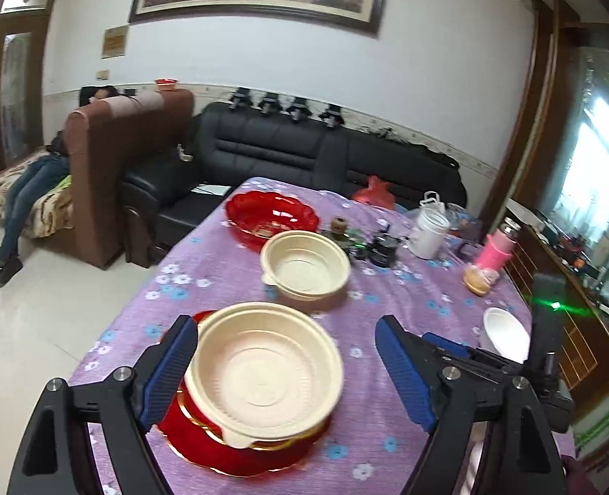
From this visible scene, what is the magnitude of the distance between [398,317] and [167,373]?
43.0 centimetres

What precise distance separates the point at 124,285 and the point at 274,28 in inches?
72.97

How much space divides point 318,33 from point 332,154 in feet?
2.81

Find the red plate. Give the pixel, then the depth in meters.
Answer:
(220,452), 0.188 meters

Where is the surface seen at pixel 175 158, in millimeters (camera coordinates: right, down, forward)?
(-769, -537, 1393)

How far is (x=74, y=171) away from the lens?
34.65 inches

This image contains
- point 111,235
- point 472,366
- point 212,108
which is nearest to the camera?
point 472,366

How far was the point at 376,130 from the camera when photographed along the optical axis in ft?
5.33

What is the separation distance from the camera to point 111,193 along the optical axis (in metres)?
1.11

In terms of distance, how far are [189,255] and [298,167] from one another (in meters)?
1.21

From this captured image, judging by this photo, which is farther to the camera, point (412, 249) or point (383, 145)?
point (383, 145)

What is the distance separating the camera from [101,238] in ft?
3.75

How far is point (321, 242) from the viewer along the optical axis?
48.6 centimetres

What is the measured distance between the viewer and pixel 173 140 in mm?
1493

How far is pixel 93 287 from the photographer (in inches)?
44.43

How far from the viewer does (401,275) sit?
21.76 inches

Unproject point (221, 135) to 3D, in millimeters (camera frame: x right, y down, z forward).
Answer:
(-507, -700, 1489)

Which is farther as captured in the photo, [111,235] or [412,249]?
[111,235]
